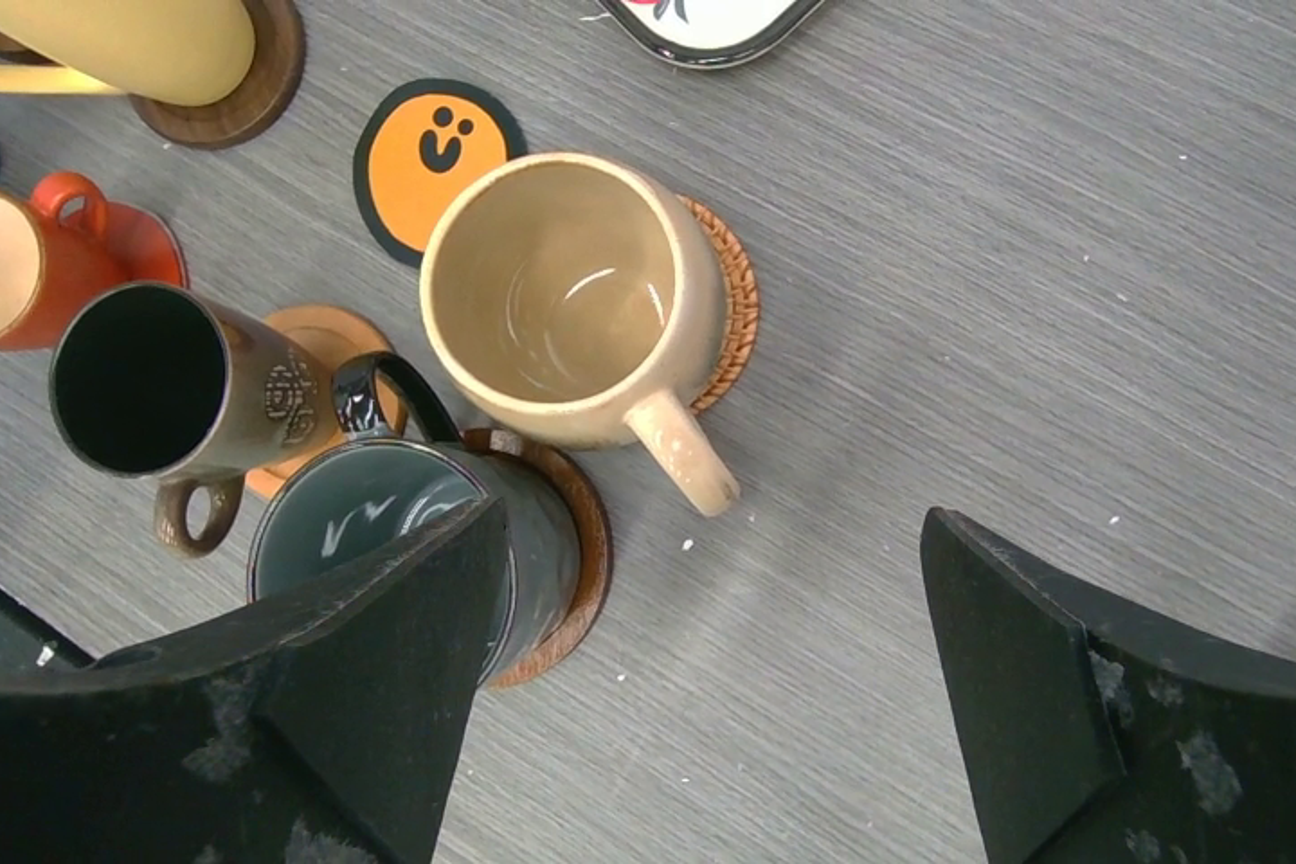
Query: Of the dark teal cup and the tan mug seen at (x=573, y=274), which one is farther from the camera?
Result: the tan mug
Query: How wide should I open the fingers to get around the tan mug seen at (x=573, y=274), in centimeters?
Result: 10 centimeters
